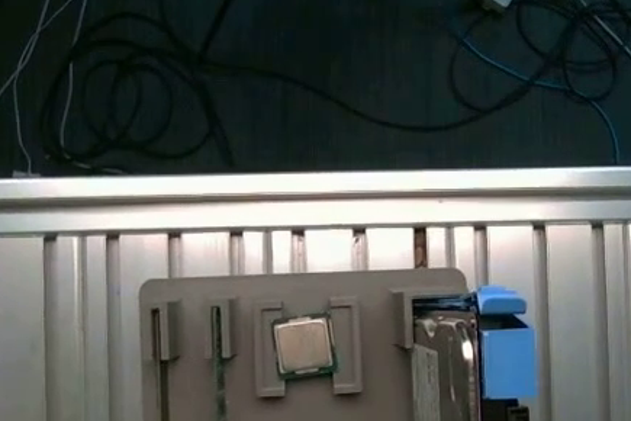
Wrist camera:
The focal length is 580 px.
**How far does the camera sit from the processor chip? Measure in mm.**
352

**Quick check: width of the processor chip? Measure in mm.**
35

